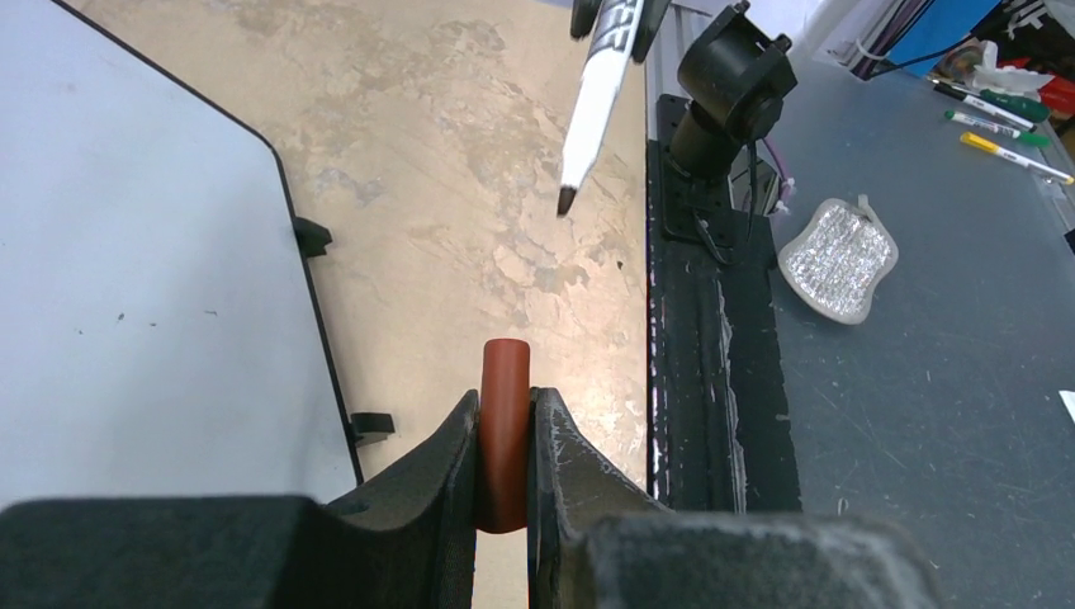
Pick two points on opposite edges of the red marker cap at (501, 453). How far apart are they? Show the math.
Actual size ≈ 4.1 cm
Edge pixels: (499, 533), (506, 338)
Size in the image = √((506 − 499)² + (533 − 338)²) = 195 px
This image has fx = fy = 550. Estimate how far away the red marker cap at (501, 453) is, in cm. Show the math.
Depth = focal length × actual size / size in the image = 550 × 4.1 / 195 = 11.6 cm
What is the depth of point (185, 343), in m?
0.252
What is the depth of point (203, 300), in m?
0.277
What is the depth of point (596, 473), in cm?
8.8
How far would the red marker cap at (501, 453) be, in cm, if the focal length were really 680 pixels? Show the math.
Depth = focal length × actual size / size in the image = 680 × 4.1 / 195 = 14.3 cm
